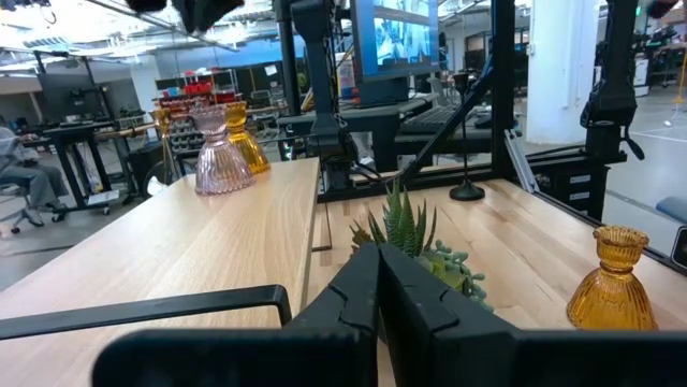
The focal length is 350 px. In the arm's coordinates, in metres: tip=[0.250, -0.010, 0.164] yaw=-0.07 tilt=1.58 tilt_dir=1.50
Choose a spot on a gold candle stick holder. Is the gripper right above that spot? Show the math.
Gold candle stick holder: pixel (609, 305)
Where the gripper would land: (388, 351)
Gap right in the picture ≈ 0.198 m
Gap up in the picture ≈ 0.154 m
Picture right, in the arm's axes = (cos(yaw), sin(yaw)) = (cos(-0.07), sin(-0.07)) = (0.998, -0.070)
Picture up, in the arm's axes = (-sin(yaw), cos(yaw)) = (0.070, 0.998)
Move = gap right × picture right + gap up × picture up = 0.198 × (0.998, -0.070) + 0.154 × (0.070, 0.998) = (0.208, 0.140) m
Target = tip + move = (0.250, -0.010) + (0.208, 0.140) = (0.458, 0.130) m
Distance to move = √(0.208² + 0.140²) = 0.251 m
Lined up (within 0.02 m)? 0.251 ≥ 0.02, so no
